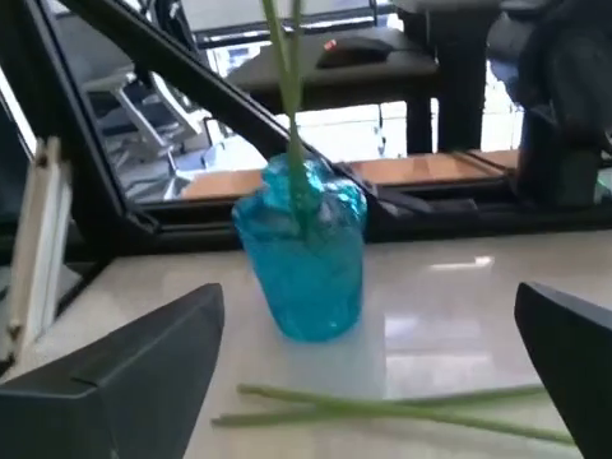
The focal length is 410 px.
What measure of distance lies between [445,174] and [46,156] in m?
0.342

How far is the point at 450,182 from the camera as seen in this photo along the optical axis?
346mm

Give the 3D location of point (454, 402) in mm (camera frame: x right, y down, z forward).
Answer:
(69, 81, 187)

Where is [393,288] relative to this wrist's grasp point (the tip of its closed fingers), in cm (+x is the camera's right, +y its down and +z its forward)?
(3.8, 2.0, 15.9)

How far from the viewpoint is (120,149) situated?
2243mm

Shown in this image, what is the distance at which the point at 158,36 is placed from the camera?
0.267 m

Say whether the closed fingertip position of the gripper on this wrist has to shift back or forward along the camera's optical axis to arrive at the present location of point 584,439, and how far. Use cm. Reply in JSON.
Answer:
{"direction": "back", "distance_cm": 3.1}

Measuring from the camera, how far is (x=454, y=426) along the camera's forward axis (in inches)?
6.99

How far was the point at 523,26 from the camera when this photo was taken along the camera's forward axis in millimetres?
241

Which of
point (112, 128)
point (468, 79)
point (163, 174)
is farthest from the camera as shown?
point (163, 174)

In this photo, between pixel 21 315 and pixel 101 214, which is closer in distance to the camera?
pixel 21 315

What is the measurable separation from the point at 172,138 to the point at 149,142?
0.123 meters

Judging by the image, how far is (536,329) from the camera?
0.092 metres

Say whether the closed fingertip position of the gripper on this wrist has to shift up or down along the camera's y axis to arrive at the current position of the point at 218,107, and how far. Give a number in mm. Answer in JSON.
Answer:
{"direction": "up", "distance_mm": 100}

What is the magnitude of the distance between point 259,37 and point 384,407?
2.846 metres

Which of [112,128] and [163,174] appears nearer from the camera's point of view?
[112,128]

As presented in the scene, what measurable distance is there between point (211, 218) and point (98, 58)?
274.6cm

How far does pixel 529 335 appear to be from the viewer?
3.73 inches

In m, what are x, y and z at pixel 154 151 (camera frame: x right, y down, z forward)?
(-0.767, -0.402, 2.176)

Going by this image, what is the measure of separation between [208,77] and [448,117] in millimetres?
473

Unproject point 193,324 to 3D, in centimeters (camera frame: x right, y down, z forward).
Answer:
(-2.3, 2.0, 8.8)

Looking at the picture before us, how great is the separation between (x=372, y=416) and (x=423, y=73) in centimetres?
54.6

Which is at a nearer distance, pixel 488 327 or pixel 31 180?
pixel 488 327

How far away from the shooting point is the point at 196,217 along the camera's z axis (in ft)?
1.243

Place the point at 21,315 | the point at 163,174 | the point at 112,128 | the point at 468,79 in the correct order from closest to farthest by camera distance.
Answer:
the point at 21,315 → the point at 468,79 → the point at 112,128 → the point at 163,174

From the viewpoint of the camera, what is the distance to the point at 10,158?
2.106m

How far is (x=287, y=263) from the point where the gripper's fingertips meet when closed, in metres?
0.107
